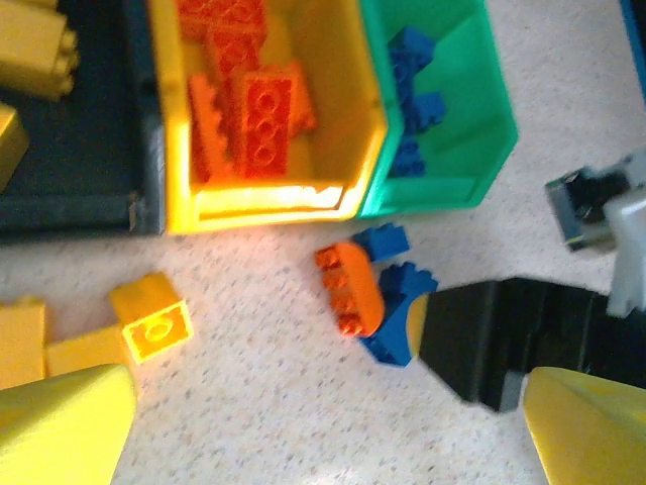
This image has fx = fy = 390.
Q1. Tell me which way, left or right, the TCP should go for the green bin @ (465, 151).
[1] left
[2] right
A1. [2] right

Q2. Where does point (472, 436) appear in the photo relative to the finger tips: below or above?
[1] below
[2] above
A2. [1] below

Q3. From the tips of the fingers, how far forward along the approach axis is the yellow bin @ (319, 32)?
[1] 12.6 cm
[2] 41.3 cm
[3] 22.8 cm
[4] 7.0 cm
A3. [3] 22.8 cm

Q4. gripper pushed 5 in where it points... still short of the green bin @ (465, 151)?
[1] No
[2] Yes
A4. [2] Yes

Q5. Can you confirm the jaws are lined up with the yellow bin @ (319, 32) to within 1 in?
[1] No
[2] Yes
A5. [1] No

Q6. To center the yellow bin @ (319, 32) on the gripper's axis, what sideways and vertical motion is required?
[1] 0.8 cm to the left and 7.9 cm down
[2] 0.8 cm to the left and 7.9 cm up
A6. [2] 0.8 cm to the left and 7.9 cm up

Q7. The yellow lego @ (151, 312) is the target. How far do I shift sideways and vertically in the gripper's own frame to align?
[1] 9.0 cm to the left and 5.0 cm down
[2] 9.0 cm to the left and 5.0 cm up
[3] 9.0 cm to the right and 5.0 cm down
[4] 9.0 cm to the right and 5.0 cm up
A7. [1] 9.0 cm to the left and 5.0 cm down

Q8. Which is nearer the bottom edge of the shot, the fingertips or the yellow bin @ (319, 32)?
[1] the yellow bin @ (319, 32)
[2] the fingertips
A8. [2] the fingertips

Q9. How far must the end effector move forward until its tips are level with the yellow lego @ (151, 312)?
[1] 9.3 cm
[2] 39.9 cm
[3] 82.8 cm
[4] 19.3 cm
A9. [1] 9.3 cm

